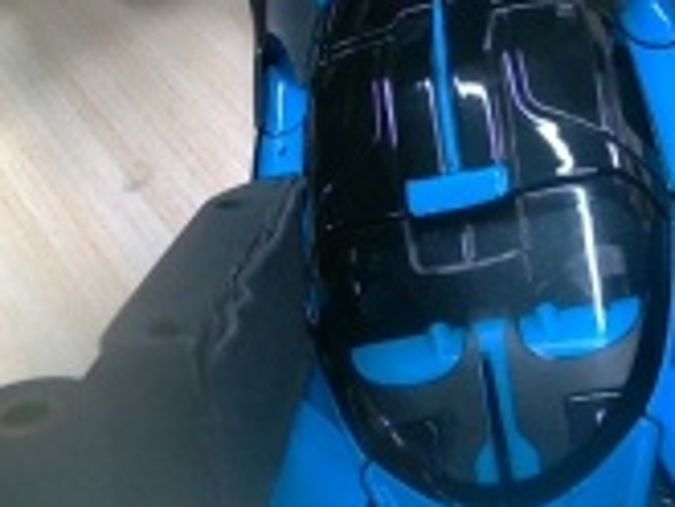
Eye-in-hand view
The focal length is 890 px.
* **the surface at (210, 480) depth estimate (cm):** 7.2
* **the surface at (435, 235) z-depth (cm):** 10.3
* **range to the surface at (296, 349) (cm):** 8.9
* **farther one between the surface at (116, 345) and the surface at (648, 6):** surface at (648, 6)
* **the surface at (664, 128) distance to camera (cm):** 10.2
